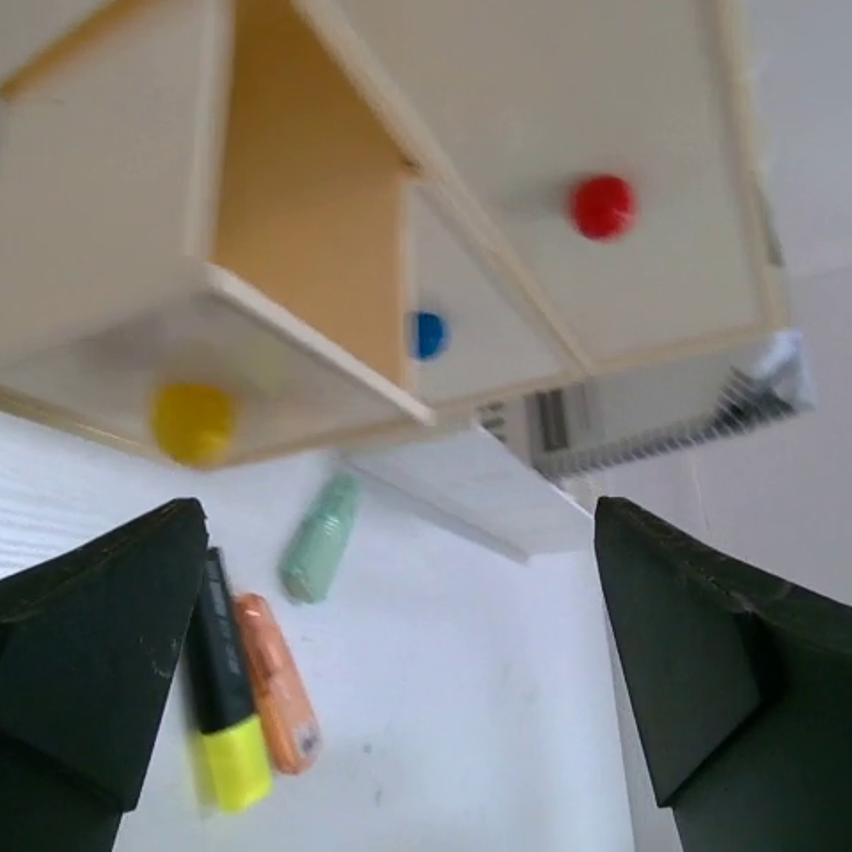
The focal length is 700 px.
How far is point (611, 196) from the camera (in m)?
0.20
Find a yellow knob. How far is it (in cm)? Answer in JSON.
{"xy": [194, 416], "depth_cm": 14.8}
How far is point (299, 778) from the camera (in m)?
0.33
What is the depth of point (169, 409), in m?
0.15
